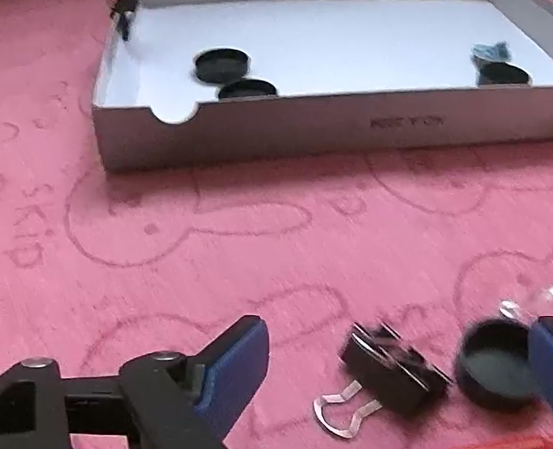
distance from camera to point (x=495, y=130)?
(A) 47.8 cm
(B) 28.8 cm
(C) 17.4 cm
B

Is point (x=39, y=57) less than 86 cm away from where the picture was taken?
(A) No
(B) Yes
B

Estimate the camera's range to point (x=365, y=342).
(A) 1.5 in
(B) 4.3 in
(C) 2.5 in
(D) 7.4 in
D

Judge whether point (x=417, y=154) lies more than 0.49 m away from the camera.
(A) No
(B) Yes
A

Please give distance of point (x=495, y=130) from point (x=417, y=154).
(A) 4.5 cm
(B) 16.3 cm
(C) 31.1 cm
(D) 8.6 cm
A

